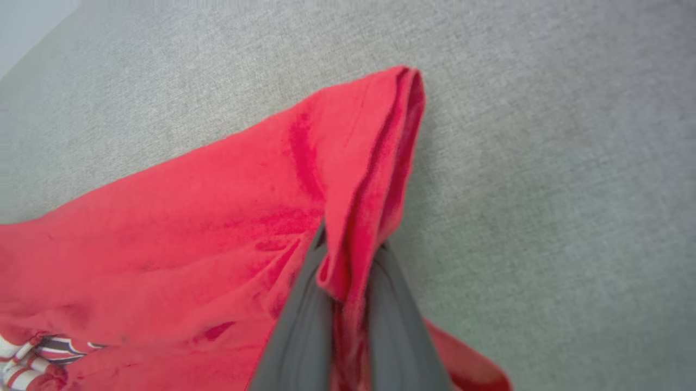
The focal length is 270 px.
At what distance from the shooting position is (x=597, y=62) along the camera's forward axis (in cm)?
10.9

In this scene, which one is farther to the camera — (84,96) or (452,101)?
(84,96)

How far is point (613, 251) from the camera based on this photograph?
99mm

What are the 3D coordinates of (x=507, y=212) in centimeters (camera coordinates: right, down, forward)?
(6.8, 0.8, 11.2)

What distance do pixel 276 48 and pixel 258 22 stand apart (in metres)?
0.028

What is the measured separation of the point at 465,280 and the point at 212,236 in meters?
0.131

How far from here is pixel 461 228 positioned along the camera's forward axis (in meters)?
0.116

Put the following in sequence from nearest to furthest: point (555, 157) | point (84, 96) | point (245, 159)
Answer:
1. point (555, 157)
2. point (245, 159)
3. point (84, 96)

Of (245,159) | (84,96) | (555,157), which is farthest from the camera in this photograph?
(84,96)

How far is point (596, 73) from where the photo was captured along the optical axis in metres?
0.109

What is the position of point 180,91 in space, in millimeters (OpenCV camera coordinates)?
(-110, -68, 174)

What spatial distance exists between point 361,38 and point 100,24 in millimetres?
273

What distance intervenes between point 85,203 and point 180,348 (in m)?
0.128

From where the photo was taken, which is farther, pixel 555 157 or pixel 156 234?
pixel 156 234

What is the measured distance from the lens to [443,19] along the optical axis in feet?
0.434

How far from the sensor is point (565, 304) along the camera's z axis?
0.334 ft

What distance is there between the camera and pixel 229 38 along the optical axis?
0.171m

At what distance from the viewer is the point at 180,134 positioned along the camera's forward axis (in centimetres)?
16.6

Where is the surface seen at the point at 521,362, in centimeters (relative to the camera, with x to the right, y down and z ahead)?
(7.1, 6.9, 10.3)

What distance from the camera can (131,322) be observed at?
143 mm

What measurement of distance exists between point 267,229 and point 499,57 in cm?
13.8

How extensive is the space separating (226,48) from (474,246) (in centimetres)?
18.7
